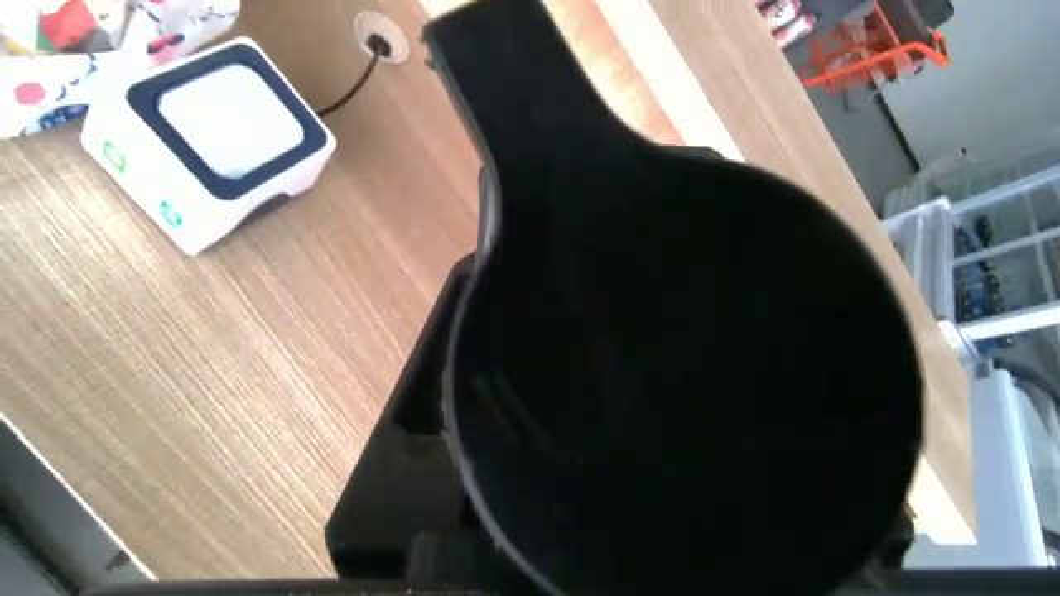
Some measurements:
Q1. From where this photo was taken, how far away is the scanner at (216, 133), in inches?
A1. 12.8 in

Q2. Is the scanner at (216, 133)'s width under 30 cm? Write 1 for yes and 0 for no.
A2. 1

